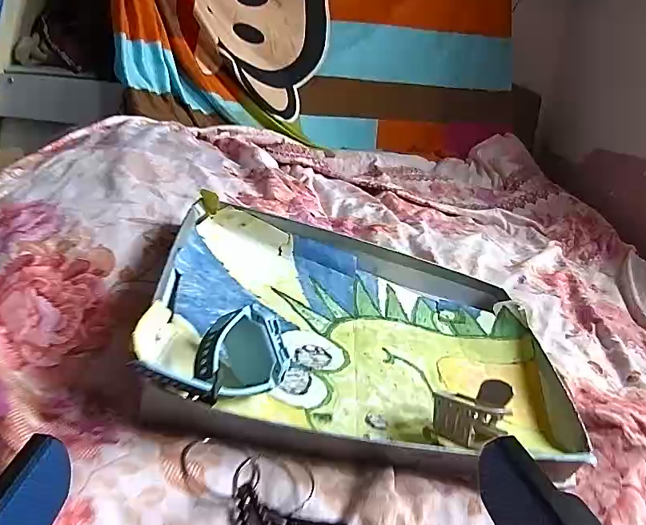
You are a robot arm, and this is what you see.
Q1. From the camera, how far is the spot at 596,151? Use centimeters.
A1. 159.1 cm.

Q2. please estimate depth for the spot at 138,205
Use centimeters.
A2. 47.1 cm.

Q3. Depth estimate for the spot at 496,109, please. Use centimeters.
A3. 171.1 cm.

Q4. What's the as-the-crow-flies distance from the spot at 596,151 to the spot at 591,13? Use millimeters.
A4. 630 mm.

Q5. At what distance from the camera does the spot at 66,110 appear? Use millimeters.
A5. 1162 mm.

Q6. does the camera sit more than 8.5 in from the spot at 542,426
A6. Yes.

